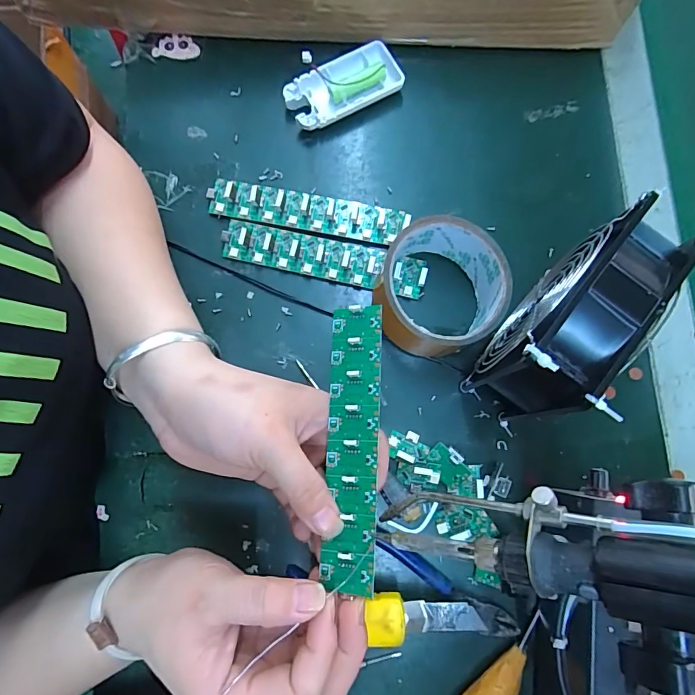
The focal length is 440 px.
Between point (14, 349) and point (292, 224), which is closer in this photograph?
point (14, 349)

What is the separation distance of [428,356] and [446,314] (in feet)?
0.134

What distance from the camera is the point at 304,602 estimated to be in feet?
0.677

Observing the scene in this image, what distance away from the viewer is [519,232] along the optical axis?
0.357m

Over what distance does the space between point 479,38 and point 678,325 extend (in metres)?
0.284

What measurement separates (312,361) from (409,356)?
0.074 meters

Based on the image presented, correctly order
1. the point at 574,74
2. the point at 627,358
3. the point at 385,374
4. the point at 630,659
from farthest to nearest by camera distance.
the point at 574,74 → the point at 385,374 → the point at 627,358 → the point at 630,659

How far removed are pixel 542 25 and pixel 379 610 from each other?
1.506 feet

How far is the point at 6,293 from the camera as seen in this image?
212 millimetres

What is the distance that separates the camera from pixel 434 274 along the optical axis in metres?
0.345

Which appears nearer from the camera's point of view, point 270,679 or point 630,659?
point 630,659

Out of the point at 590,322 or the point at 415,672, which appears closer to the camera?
the point at 590,322

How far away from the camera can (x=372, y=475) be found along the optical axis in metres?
0.234

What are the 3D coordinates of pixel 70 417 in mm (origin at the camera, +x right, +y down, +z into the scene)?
(-160, 41, 253)

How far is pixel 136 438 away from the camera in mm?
316

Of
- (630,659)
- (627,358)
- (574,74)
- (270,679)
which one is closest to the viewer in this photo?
(630,659)

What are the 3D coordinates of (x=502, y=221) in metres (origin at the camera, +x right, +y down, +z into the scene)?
(0.126, -0.101, 0.358)

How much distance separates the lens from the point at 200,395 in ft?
0.745

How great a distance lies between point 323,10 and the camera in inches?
14.22

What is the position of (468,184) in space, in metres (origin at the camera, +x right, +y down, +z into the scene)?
(0.099, -0.131, 0.363)

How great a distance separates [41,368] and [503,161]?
358 mm

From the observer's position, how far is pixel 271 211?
352 mm

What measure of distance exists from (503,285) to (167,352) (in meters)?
0.219
